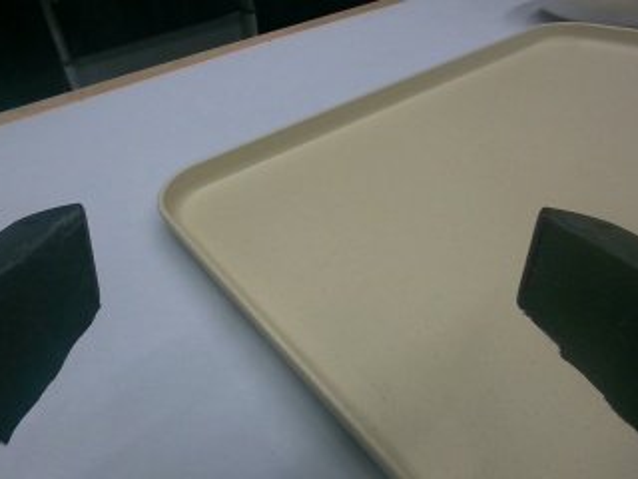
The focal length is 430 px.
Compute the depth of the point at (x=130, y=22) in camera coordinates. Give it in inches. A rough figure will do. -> approximately 61 inches
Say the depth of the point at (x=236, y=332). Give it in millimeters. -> approximately 160 millimeters
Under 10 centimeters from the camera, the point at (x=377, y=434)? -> no
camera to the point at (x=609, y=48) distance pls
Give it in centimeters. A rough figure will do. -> approximately 36 centimeters
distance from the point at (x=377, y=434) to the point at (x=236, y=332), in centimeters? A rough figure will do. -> approximately 6 centimeters
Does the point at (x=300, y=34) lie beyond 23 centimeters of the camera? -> yes
